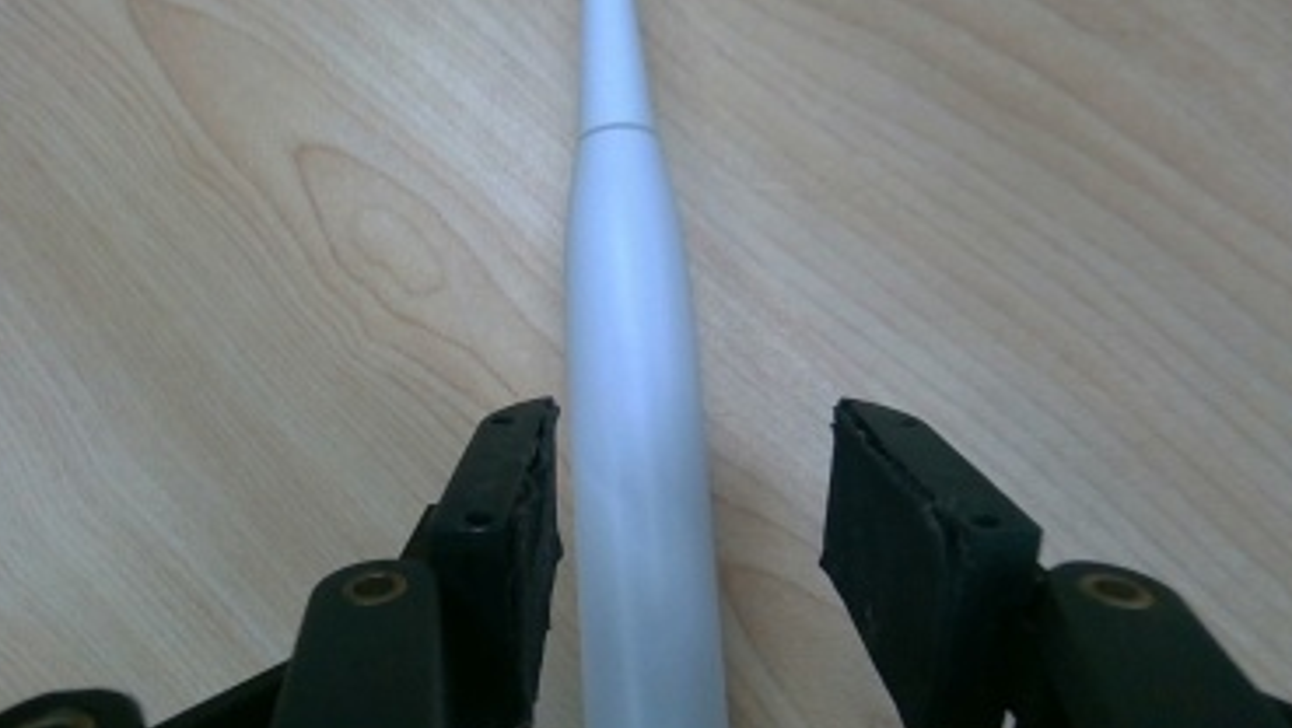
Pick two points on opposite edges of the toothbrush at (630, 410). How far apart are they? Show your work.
Actual size ≈ 2.3 cm
Edge pixels: (573, 415), (699, 406)
Size in pixels = √((699 − 573)² + (415 − 406)²) = 126 px
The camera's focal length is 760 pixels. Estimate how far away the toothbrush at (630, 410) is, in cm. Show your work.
Distance from the camera = focal length × actual size ÷ size in pixels = 760 × 2.3 ÷ 126 = 13.9 cm
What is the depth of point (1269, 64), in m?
0.154
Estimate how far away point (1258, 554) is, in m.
0.144
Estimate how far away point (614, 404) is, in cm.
13.9
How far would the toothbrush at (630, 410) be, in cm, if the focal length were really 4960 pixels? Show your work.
Distance from the camera = focal length × actual size ÷ size in pixels = 4960 × 2.3 ÷ 126 = 90.5 cm
